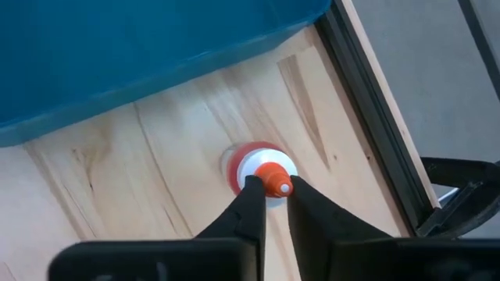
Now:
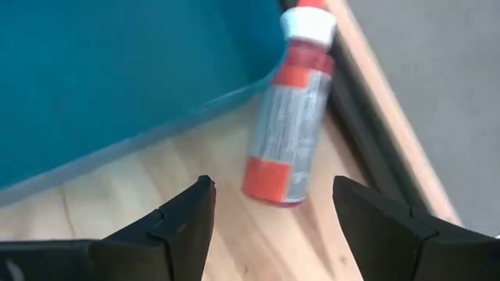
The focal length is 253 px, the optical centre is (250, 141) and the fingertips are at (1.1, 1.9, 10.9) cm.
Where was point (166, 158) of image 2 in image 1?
[216, 85]
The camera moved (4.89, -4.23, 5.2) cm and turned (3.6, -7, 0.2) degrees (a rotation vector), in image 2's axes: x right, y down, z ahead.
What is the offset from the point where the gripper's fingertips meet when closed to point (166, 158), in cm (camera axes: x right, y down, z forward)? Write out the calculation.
Same point in image 1: (216, 85)
Lens distortion: small
Corrected for the turn = (216, 85) rotated by (-3.6, 7, -0.2) degrees = (247, 102)
Disparity in x = 247 - 166 = 81 px
Pixels from centre = 247 - 250 = -3 px
Depth = (focal length * move right - pixels from centre * move ahead) / disparity = (253 * 4.89 - (-3) * 5.2) / 81 = (1237.17 - (-15.6)) / 81 = 1252.77 / 81 = 15.5 cm
Right of the camera = (x - centre x) * depth / focal length = (166 - 250) * 15.5 / 253 = -5.1 cm
Down from the camera = (y - centre y) * depth / focal length = (158 - 141) * 15.5 / 253 = 1.0 cm
From the fingertips = (right, down, depth) - fingertips = (-5.1, 1.0, 15.5) - (1.1, 1.9, 10.9) = (-6.2, -0.9, 4.6) cm
If I closed now, would that point be between the fingertips? no
